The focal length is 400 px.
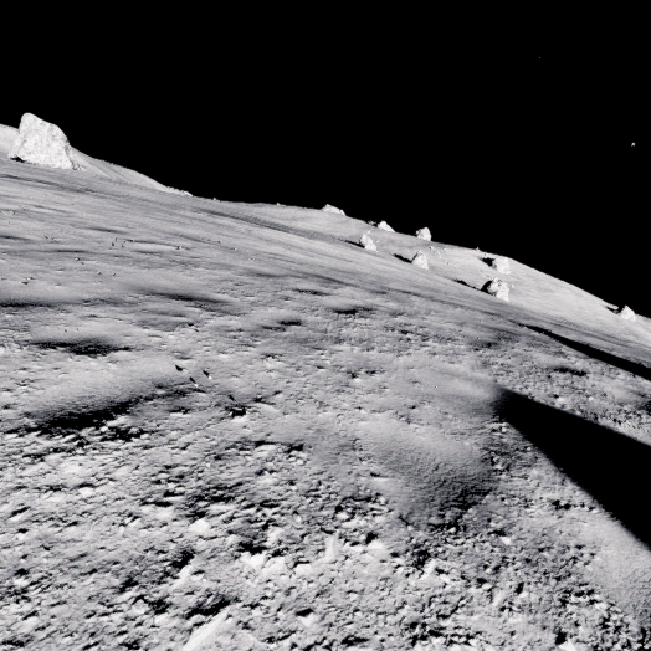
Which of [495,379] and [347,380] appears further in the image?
[495,379]

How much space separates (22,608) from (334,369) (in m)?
2.69

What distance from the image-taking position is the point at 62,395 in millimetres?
2593

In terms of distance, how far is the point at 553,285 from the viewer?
7325cm

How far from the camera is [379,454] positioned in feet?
8.66

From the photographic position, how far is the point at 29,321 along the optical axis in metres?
3.53

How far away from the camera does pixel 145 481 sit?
6.78 ft

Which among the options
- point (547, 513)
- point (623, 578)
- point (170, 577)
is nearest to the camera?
point (170, 577)

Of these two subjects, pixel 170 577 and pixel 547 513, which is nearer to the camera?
pixel 170 577

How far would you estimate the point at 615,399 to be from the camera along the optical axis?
4761mm

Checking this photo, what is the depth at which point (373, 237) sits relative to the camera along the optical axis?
252 feet

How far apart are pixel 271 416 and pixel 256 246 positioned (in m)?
9.91

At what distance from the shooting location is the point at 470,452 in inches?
113

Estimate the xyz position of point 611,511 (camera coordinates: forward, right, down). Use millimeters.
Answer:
(2535, 1827, 1176)

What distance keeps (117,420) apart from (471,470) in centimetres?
225

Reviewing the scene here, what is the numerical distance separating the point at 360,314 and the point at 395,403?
286 centimetres

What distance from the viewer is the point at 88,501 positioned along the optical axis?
1.91 m

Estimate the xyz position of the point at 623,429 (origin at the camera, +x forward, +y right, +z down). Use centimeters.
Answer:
(389, 296, 102)

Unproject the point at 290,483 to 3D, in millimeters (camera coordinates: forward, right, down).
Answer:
(2208, -185, 845)

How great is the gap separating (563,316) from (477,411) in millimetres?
56086

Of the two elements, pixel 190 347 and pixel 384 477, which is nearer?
pixel 384 477

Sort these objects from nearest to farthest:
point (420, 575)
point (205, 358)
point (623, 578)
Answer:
point (420, 575)
point (623, 578)
point (205, 358)

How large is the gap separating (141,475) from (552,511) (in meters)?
2.35
